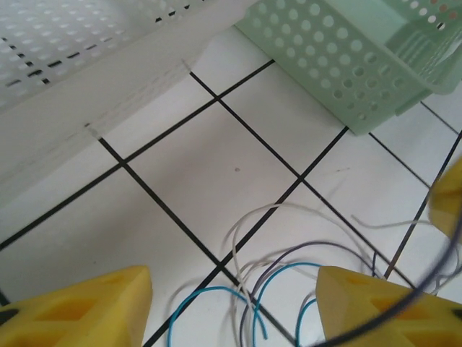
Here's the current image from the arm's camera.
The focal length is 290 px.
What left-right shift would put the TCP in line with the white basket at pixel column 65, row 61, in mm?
130 millimetres to the left.
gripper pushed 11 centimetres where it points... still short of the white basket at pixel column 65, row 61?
Yes.
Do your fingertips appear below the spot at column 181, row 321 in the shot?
No.
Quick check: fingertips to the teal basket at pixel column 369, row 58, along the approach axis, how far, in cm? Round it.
17 centimetres.
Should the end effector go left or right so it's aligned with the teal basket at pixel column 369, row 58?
Right.
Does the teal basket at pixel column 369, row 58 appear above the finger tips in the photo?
Yes.
